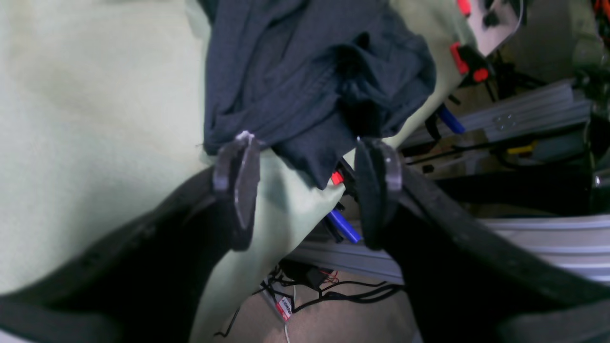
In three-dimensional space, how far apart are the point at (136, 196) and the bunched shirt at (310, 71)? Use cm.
roughly 16.1 centimetres
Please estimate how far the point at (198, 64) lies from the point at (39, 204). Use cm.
roughly 12.6 centimetres
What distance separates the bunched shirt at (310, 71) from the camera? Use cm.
roughly 22.3 centimetres
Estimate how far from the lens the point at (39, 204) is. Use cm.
roughly 13.2 centimetres
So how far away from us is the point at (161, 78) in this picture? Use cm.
roughly 17.3 centimetres
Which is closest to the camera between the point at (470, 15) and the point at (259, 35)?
the point at (259, 35)
